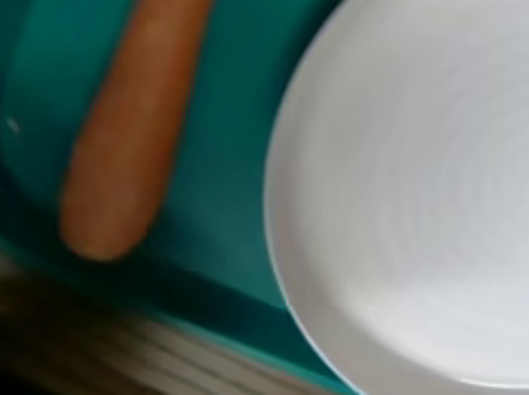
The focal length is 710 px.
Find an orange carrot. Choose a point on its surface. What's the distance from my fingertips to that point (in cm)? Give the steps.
Where the fingertips would meet: at (281, 392), depth: about 9.5 cm
Orange carrot: at (127, 138), depth: about 21.1 cm
Ahead = object depth - fingertip depth = 21.1 - 9.5 = 11.6 cm
Right of the fingertips: about -4.7 cm
Down from the fingertips: about -3.5 cm
Distance = sqrt(ahead^2 + right^2 + down^2) = sqrt(11.6^2 + (-4.7)^2 + (-3.5)^2) = 13.0 cm
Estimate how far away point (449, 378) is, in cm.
25.8
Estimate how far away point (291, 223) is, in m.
0.23
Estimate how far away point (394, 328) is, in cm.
25.3
